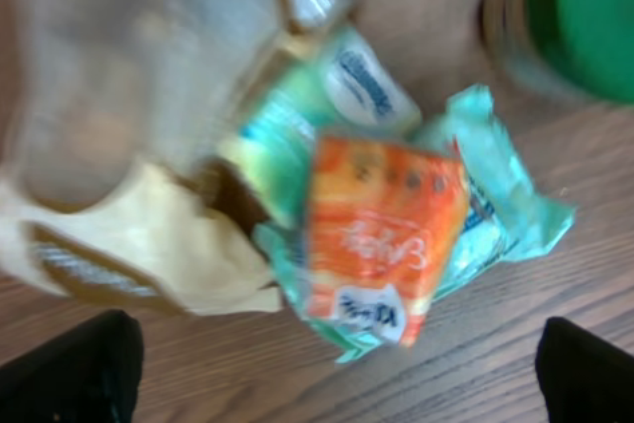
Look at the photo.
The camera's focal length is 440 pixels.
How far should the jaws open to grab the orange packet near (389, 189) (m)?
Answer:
I'd say 0.049 meters.
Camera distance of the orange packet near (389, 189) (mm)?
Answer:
The depth is 143 millimeters.
